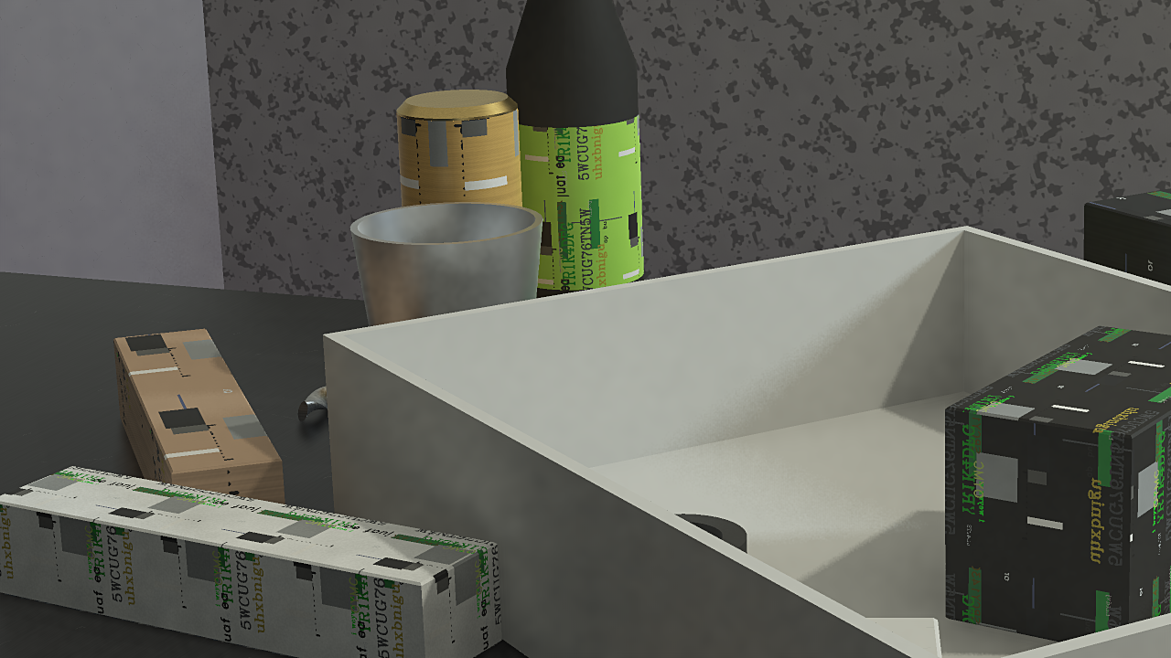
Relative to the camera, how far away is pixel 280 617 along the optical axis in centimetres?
86.3

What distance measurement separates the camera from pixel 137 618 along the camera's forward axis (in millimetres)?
899

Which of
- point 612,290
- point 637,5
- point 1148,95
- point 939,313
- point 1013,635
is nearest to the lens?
point 1013,635

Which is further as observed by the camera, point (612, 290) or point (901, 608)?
point (612, 290)

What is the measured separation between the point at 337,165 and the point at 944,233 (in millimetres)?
715

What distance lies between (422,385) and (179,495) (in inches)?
3.85

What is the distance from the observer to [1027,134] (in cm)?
153.3

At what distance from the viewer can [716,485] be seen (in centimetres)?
101.1

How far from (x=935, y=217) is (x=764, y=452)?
0.552 metres

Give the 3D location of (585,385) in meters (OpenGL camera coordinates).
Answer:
(0.000, -0.022, -1.030)

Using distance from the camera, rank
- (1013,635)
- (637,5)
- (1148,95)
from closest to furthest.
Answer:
(1013,635)
(1148,95)
(637,5)

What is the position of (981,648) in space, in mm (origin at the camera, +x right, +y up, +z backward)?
(129, -104, -841)

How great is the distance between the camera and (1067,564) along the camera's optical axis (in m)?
0.835

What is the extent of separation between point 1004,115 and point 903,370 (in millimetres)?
469

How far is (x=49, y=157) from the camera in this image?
391.2cm

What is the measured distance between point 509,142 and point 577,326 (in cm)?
12.9

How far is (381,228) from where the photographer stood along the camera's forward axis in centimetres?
108.3

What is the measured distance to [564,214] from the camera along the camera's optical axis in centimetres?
116.5

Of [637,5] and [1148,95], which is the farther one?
[637,5]

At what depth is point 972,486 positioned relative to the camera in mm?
849

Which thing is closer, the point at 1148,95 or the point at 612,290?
the point at 612,290

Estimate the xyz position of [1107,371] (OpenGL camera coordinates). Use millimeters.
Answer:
(178, -15, -880)

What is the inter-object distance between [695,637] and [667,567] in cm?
2.3
